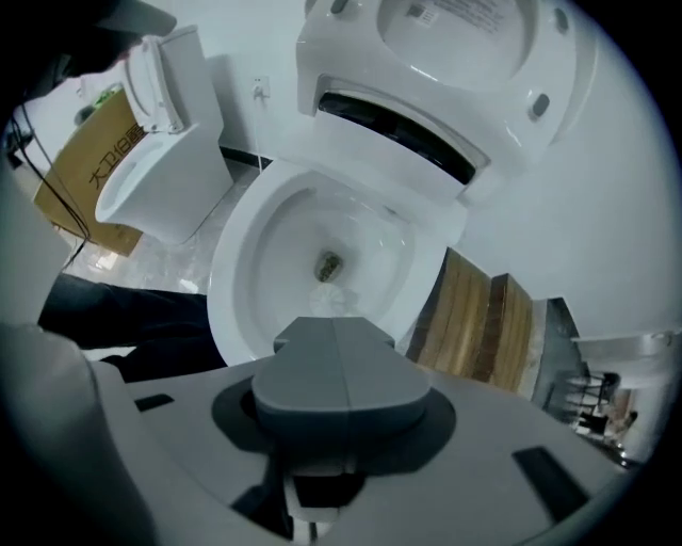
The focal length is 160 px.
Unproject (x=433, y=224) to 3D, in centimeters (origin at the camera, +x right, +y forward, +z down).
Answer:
(18.2, 27.5, -9.8)

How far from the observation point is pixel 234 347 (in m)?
0.207

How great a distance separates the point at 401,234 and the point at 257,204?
295mm

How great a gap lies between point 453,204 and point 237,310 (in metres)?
0.425

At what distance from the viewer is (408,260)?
0.295 meters

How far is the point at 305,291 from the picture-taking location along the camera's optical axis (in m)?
0.443

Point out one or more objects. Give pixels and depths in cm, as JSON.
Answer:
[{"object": "bowl", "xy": [266, 246], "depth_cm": 34.1}]

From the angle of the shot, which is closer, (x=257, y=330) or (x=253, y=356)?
(x=253, y=356)

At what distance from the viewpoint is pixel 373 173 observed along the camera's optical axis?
0.255m

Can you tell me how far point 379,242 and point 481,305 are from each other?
66.9cm

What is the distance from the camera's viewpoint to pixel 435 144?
0.193 meters

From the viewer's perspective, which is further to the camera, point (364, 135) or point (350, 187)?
point (350, 187)

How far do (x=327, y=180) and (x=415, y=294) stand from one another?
292 mm

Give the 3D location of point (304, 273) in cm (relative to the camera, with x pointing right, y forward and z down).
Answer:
(-9.6, 45.3, -0.5)

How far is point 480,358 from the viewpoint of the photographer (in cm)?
54.5

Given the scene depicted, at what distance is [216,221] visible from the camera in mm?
657

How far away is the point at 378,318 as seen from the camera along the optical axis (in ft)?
0.846

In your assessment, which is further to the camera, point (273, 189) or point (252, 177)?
point (252, 177)
